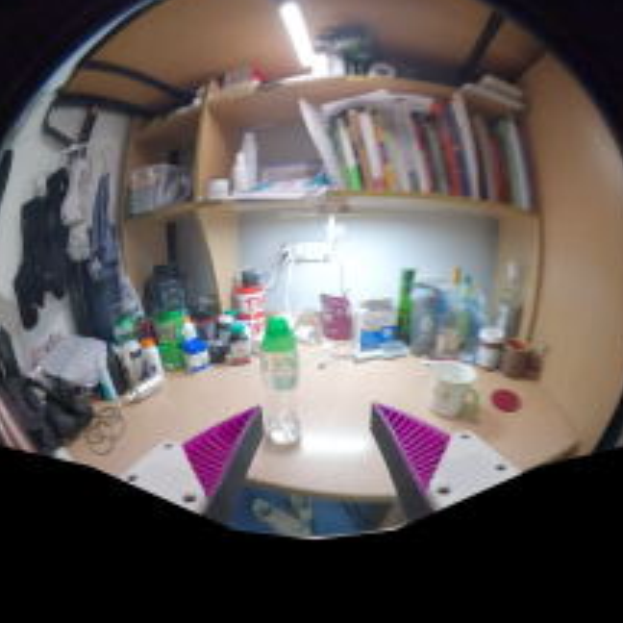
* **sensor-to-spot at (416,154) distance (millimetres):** 517
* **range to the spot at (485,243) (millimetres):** 832
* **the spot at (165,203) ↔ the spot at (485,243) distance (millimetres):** 1210
